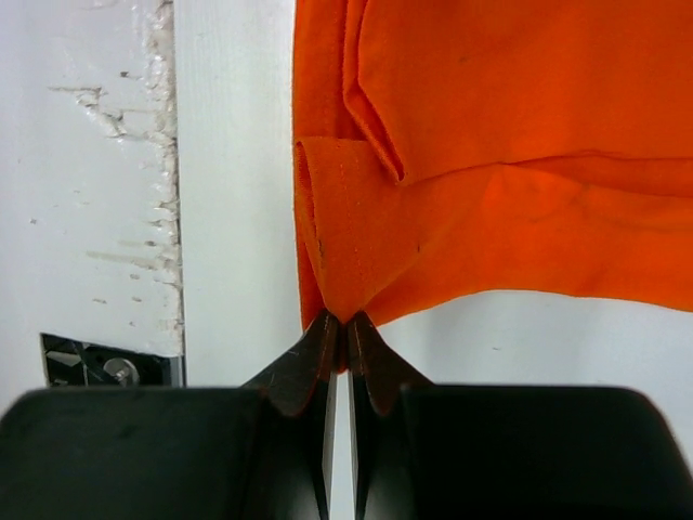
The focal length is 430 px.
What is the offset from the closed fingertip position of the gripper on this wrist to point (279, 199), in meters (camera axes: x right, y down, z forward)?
(-0.040, -0.058, 0.123)

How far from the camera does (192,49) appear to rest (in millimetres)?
256

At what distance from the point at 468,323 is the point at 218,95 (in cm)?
21.1

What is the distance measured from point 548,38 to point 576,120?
43 mm

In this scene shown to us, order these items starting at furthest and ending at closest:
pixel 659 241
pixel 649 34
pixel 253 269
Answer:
pixel 253 269, pixel 659 241, pixel 649 34

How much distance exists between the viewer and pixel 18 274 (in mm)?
326

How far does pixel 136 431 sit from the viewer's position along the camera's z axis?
31mm

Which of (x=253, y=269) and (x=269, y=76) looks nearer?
(x=269, y=76)

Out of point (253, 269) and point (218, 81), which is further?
point (253, 269)

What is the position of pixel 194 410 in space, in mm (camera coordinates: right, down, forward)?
(-11, 11, 32)

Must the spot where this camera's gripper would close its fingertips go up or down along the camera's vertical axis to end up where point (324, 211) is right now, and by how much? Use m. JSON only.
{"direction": "up", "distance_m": 0.036}

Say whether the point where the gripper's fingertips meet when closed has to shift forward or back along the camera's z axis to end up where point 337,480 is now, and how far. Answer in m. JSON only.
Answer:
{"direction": "back", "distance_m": 0.056}

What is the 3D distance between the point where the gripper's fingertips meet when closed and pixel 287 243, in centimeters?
13.9

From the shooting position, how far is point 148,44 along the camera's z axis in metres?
0.26

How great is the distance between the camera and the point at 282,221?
276 millimetres

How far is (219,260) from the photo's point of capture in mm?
292

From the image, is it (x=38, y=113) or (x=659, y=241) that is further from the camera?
(x=38, y=113)

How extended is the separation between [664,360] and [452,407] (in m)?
0.30

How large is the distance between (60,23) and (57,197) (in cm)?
11.3

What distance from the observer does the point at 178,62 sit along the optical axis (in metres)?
0.26

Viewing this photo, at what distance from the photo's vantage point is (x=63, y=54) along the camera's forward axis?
0.27 m

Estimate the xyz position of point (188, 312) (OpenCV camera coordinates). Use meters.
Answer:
(-0.111, 0.039, 0.308)

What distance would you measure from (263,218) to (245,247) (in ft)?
0.08

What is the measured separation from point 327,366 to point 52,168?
0.29 m

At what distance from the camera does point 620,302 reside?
9.92 inches

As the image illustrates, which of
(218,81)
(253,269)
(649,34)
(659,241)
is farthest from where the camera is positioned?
(253,269)

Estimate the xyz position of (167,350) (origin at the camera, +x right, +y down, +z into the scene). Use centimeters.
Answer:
(-13.2, 6.9, 31.9)
